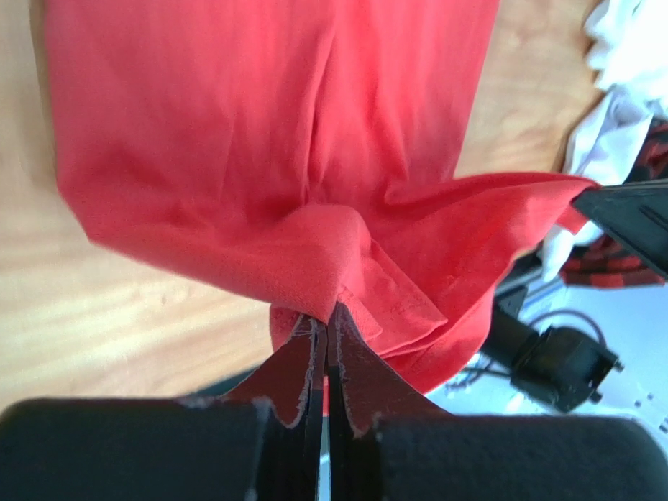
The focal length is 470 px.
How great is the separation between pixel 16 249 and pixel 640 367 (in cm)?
86.3

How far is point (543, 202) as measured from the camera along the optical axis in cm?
28.1

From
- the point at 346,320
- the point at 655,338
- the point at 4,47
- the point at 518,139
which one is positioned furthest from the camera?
the point at 655,338

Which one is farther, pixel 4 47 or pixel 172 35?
pixel 172 35

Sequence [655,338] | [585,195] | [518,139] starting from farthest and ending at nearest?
[655,338] > [518,139] > [585,195]

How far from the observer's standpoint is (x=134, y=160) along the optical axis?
21.4cm

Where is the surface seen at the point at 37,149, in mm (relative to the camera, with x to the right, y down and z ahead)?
(-123, -42, 191)

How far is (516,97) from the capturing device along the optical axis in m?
0.429

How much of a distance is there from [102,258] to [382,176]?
182 mm

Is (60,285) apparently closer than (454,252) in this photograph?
Yes

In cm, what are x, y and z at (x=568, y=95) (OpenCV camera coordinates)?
(24.9, -16.4, 49.7)

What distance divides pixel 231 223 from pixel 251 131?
0.051 meters

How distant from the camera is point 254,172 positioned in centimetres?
25.7

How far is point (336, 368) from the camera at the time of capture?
0.091 m

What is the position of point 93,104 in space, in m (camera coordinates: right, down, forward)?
(-0.101, -0.061, 0.194)

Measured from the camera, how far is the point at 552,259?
0.606 meters

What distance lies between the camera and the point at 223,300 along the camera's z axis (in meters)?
0.297

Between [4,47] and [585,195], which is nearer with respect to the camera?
[4,47]

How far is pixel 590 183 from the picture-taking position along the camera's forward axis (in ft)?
0.960

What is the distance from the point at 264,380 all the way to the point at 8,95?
168mm

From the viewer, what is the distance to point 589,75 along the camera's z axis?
51.1cm

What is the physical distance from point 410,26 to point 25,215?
0.793ft
